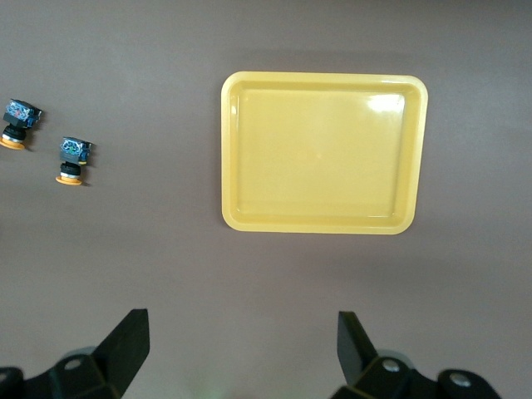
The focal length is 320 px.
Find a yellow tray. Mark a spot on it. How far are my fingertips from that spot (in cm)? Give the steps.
Where the fingertips would meet: pixel (246, 317), depth ~ 16.4 cm
Yellow tray: pixel (322, 147), depth ~ 56.2 cm
Ahead = object depth - fingertip depth = 56.2 - 16.4 = 39.8 cm
Right of the fingertips ~ 10.5 cm
Down from the fingertips ~ -15.3 cm
Straight-line distance = sqrt(ahead**2 + right**2 + down**2) = sqrt(39.8**2 + 10.5**2 + (-15.3)**2) = 43.9 cm
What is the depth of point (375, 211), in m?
0.586
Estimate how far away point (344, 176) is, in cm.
57.2
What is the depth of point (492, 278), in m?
0.606
